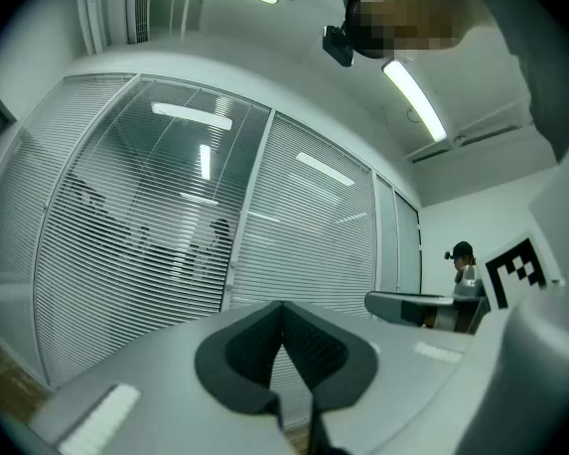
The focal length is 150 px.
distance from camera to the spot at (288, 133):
37 inches
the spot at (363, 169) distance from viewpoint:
52 inches
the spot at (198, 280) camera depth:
22 inches
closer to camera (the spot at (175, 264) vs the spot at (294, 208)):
the spot at (175, 264)
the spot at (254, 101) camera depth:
33 inches
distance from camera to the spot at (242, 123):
31 inches
